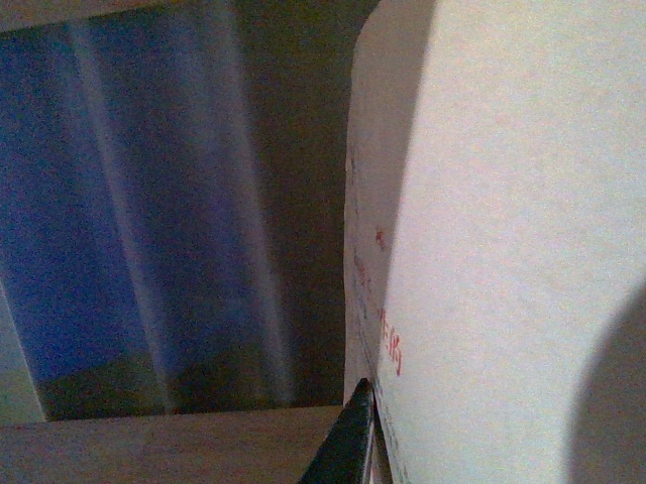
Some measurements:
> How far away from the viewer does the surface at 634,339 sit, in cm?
That's 4.4cm.
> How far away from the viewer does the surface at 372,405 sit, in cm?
That's 9.3cm.
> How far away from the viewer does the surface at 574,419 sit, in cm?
That's 4.9cm.
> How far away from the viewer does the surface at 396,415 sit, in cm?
That's 8.6cm.
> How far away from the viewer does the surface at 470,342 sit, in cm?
That's 6.3cm.
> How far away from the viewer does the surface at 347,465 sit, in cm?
That's 7.3cm.
